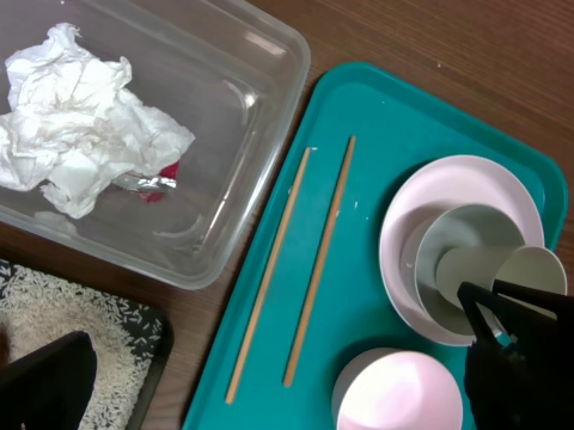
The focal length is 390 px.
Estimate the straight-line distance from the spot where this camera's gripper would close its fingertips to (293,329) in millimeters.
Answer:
274

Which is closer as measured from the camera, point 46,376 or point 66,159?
point 46,376

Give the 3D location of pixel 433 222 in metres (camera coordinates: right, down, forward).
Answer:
(0.132, 0.007, 0.351)

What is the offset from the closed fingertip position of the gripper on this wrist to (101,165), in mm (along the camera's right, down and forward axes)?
(-129, -69, 176)

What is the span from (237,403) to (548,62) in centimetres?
48.8

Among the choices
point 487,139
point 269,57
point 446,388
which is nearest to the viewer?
point 269,57

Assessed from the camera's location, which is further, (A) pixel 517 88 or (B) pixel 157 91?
(A) pixel 517 88

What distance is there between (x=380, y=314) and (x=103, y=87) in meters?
0.312

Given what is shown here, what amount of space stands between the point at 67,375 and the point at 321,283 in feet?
0.969

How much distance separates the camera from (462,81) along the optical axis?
40.8 cm

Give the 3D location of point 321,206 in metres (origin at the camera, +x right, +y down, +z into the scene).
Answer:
(0.032, -0.008, 0.367)

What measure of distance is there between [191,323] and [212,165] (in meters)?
0.141

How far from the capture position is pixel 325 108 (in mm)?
370

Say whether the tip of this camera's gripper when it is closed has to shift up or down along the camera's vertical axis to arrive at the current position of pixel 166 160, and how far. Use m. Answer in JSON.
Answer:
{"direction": "up", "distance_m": 0.074}

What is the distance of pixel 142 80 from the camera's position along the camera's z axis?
13.03 inches

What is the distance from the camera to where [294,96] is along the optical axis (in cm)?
25.9

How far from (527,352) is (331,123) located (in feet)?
0.792

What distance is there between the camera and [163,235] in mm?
332

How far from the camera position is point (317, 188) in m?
0.366

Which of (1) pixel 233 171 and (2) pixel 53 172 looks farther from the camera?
(1) pixel 233 171

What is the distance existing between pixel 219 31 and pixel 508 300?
0.289 m

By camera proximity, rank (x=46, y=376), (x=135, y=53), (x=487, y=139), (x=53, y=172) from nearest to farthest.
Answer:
(x=46, y=376)
(x=53, y=172)
(x=135, y=53)
(x=487, y=139)

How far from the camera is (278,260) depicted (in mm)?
356

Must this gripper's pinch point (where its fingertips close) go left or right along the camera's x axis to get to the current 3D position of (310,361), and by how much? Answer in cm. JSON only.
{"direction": "right", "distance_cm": 2.4}

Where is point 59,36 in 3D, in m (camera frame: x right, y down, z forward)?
(-0.162, -0.127, 0.272)

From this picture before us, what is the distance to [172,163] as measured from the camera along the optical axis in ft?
0.955

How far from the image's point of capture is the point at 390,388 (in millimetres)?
368
